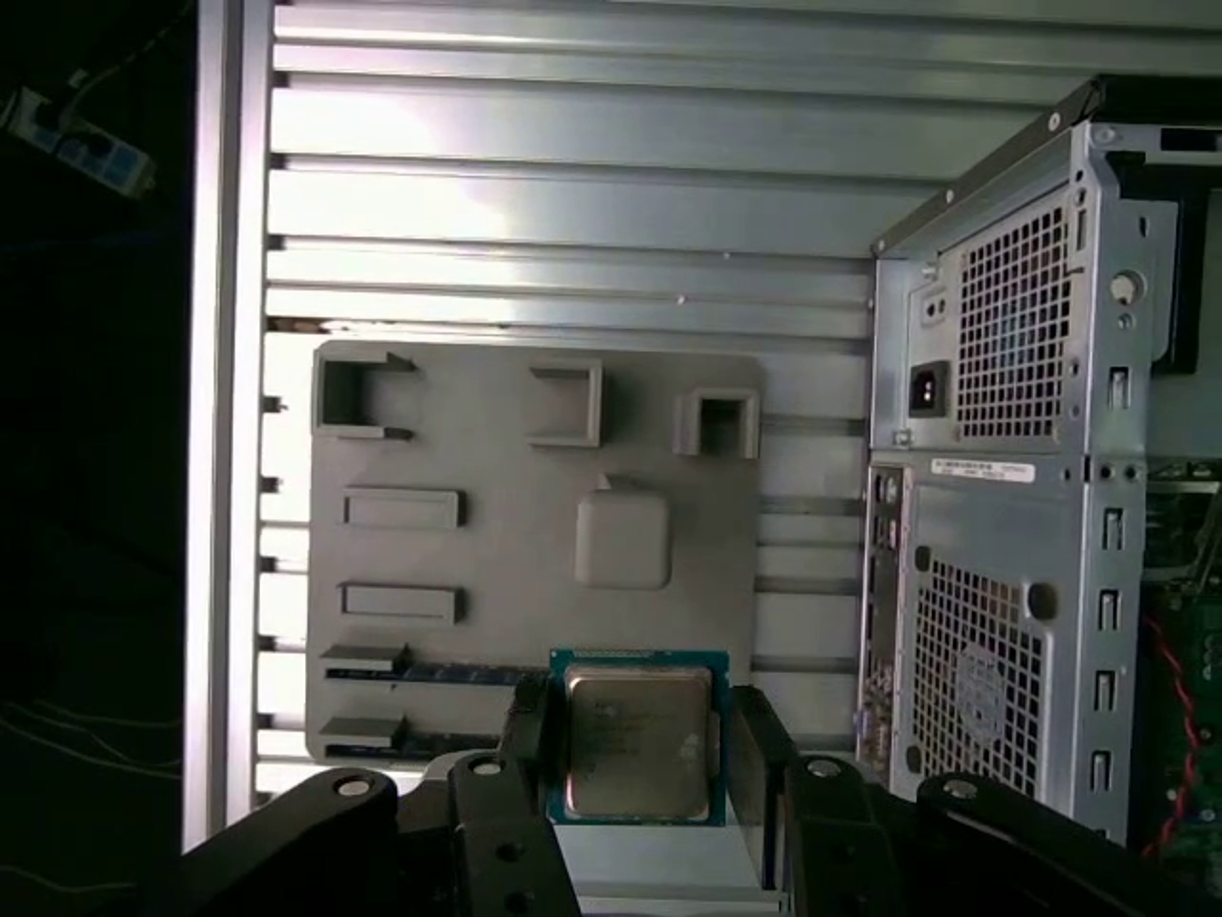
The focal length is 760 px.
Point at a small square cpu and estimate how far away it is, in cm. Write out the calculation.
Location: (642, 763)
Edge pixels: (636, 822), (641, 654)
Span in pixels = √((641 - 636)² + (822 - 654)²) = 168 px
True span ≈ 3.5 cm
Distance from the camera = focal length · true span / span in pixels = 760 · 3.5 / 168 = 15.8 cm
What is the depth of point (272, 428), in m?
0.373
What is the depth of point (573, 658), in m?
0.157
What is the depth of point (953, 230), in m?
0.302
